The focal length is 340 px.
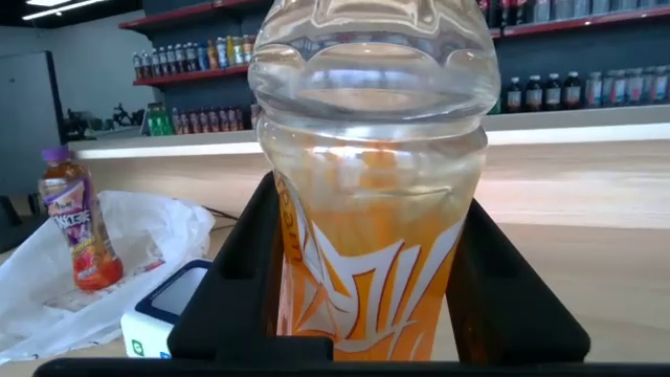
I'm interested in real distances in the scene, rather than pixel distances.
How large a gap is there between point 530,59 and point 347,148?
194.3 centimetres

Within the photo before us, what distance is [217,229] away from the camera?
0.689 meters

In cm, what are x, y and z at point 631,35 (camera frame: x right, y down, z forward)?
(129.2, -66.6, 148.9)

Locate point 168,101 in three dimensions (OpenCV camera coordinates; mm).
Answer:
(-1078, -578, 2270)

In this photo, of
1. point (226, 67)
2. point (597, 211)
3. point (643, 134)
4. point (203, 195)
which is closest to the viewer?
point (643, 134)

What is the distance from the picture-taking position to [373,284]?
9.4 cm

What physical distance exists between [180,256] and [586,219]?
61.1 centimetres

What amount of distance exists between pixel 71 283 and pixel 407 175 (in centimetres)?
64.6

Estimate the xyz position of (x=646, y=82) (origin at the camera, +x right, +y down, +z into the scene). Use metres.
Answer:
(1.295, -0.442, 1.422)

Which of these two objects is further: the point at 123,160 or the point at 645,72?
the point at 645,72

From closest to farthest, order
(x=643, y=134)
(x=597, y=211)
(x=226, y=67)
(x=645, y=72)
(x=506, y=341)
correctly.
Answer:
(x=506, y=341) < (x=643, y=134) < (x=597, y=211) < (x=645, y=72) < (x=226, y=67)

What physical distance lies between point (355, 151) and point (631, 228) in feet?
2.017

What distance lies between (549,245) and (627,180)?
0.141m

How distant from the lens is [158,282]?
1.497 feet

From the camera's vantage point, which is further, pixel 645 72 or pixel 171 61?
pixel 171 61

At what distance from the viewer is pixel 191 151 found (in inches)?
24.83

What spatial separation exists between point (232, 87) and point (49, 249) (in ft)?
5.751

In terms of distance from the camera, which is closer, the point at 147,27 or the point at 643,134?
the point at 643,134

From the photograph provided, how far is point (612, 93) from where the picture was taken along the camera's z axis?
1482mm

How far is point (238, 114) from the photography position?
212.9cm

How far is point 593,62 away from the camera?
5.156ft

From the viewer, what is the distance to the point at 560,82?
5.205ft

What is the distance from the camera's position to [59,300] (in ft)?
1.672
